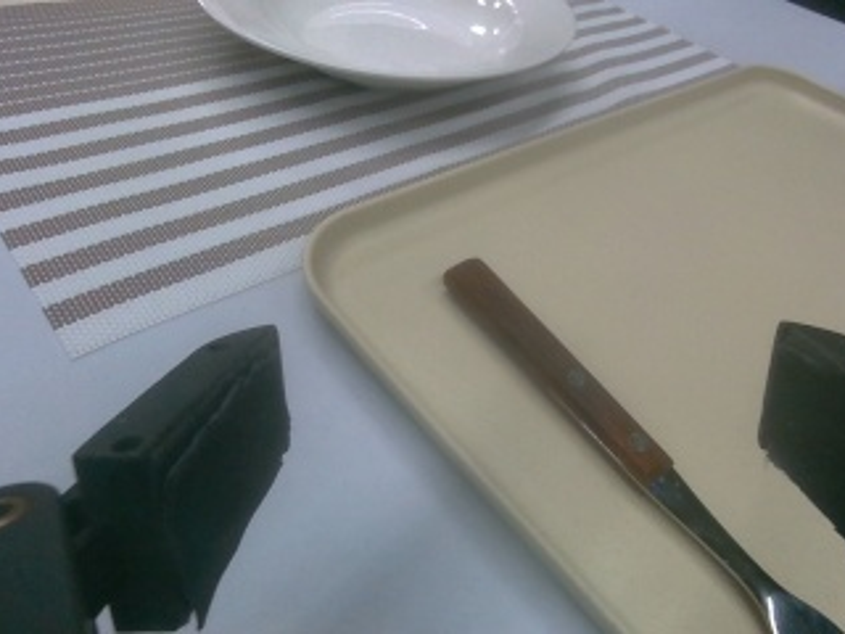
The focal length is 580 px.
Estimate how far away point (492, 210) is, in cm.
25.2
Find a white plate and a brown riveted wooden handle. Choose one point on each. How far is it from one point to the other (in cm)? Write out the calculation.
White plate: at (384, 43), depth: about 34.5 cm
Brown riveted wooden handle: at (489, 299), depth: about 20.1 cm
Gap in the image plane: about 17.0 cm
Depth gap = 34.5 - 20.1 = 14.4 cm
Total distance = sqrt(gap in the image plane^2 + depth gap^2) = sqrt(17.0^2 + 14.4^2) = 22.3 cm
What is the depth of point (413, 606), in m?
0.142
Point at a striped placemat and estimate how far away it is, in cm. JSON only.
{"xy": [162, 151], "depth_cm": 25.0}
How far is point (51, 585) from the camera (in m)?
0.047
